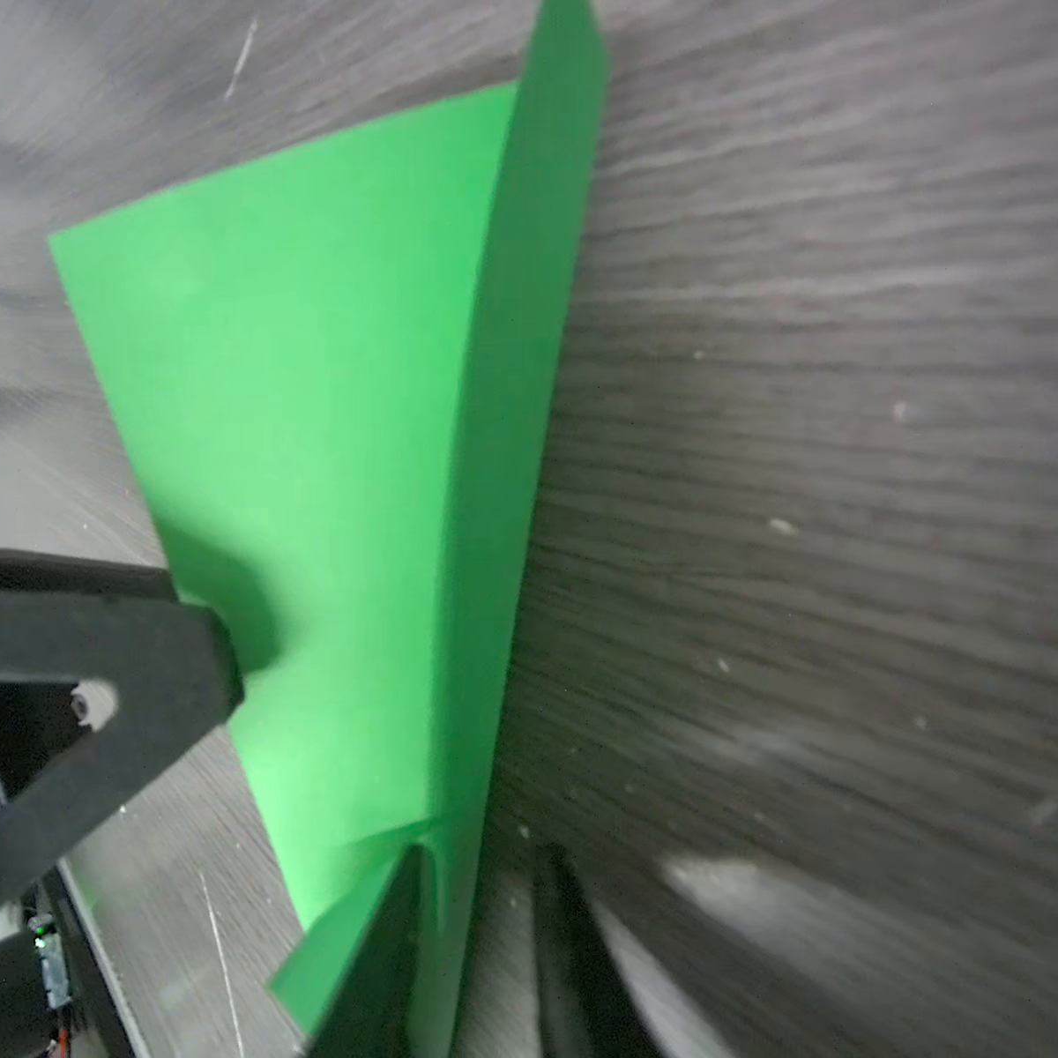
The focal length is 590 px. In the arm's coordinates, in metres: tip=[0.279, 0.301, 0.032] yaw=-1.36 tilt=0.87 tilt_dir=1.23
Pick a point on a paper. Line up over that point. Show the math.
Paper: pixel (254, 310)
Going straight down, the gripper lands at: (541, 834)
Gap right in the image ~ -0.022 m
Gap up in the image ~ 0.082 m
Image right, in the arm's axes = (cos(yaw), sin(yaw)) = (cos(-1.36), sin(-1.36)) = (0.209, -0.978)
Image up, in the arm's axes = (-sin(yaw), cos(yaw)) = (0.978, 0.209)
Move = gap right * image right + gap up * image up = -0.022 * (0.209, -0.978) + 0.082 * (0.978, 0.209) = (0.076, 0.039) m
New position = tip + move = (0.279, 0.301) + (0.076, 0.039) = (0.355, 0.340) m
Length of the move = sqrt(0.076**2 + 0.039**2) = 0.085 m
Lined up already (within 0.02 m)? 0.085 >= 0.02, so no
